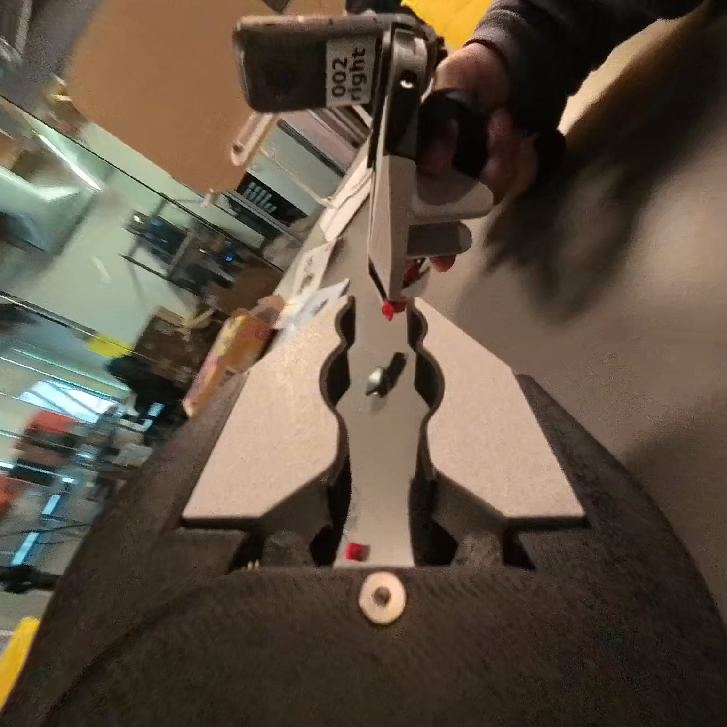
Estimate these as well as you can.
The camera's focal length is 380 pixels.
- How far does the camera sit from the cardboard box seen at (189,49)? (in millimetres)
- Approximately 472 millimetres.
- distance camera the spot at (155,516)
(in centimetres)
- Around 6.8 centimetres.
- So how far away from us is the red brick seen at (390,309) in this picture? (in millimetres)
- Looks like 171 millimetres.
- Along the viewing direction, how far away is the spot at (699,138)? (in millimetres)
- Roughly 150 millimetres from the viewpoint.
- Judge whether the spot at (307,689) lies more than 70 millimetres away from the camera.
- no
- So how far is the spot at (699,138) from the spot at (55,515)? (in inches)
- Roughly 199.8 inches in a straight line.
